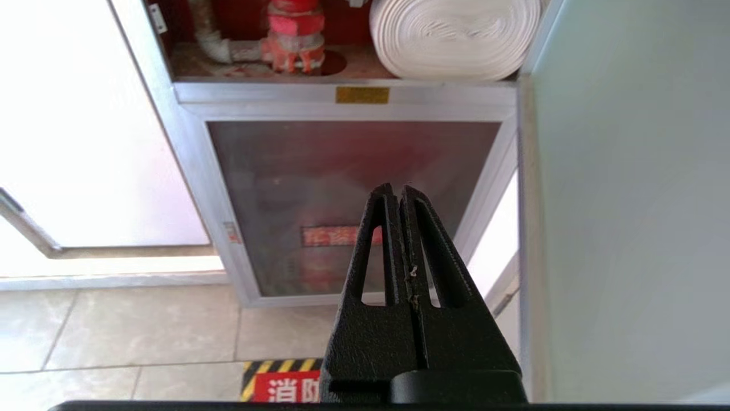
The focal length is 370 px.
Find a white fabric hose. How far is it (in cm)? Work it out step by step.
Location: (442, 39)
Opposite edges: (373, 39), (531, 39)
Apparent size = 531 - 373 = 158 px
Physical size: about 26.9 cm
Distance = focal length * physical size / apparent size = 370 * 26.9 / 158 = 63.0 cm
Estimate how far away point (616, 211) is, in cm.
30.7
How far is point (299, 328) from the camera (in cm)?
133.8
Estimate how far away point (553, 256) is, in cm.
37.7
